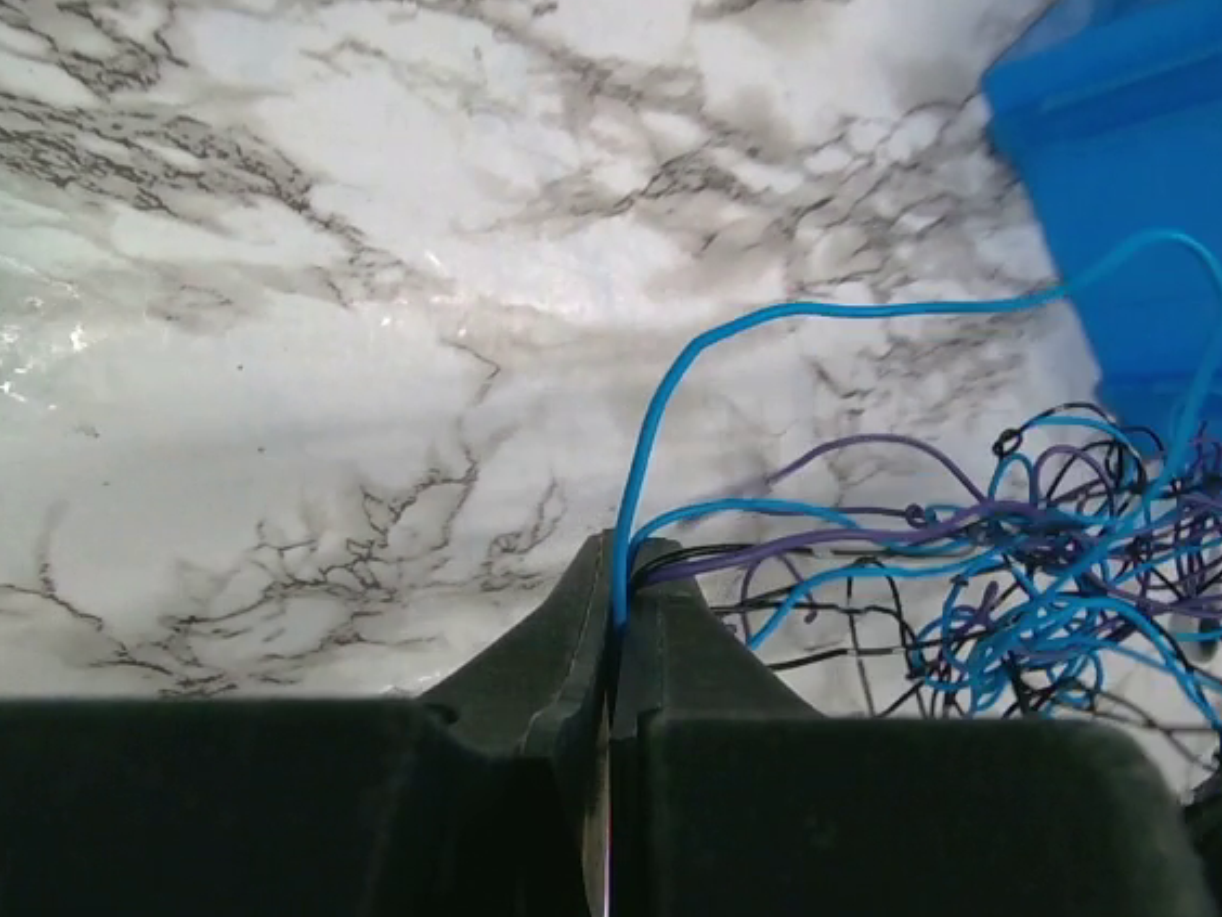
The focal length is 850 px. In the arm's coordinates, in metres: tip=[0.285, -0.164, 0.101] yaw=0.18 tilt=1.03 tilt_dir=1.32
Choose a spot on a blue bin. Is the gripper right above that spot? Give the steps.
Blue bin: pixel (1181, 94)
Where the gripper would land: (455, 531)
Offset right in the image ≈ 0.227 m
Offset up in the image ≈ 0.144 m
Image right, in the arm's axes = (cos(yaw), sin(yaw)) = (cos(0.18), sin(0.18)) = (0.984, 0.179)
Image up, in the arm's axes = (-sin(yaw), cos(yaw)) = (-0.179, 0.984)
Move = offset right * image right + offset up * image up = 0.227 * (0.984, 0.179) + 0.144 * (-0.179, 0.984) = (0.198, 0.182) m
Target = tip + move = (0.285, -0.164) + (0.198, 0.182) = (0.483, 0.018) m
Distance to move = sqrt(0.198^2 + 0.182^2) = 0.269 m
Lined up (within 0.02 m)? 0.269 >= 0.02, so no
